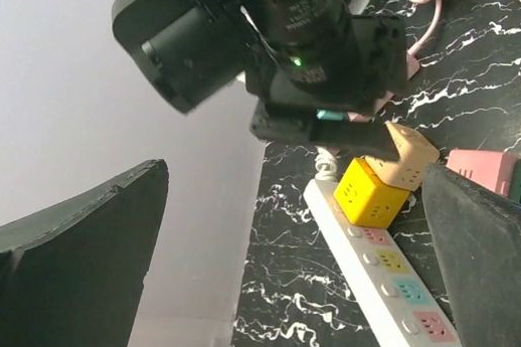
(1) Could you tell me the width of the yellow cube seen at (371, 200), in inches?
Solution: I'd estimate 3.0in.
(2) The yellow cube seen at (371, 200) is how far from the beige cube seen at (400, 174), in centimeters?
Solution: I'd say 4.5cm.
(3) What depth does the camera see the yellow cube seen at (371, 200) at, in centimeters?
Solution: About 50.3cm from the camera.
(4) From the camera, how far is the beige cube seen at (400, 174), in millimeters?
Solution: Close to 497mm.
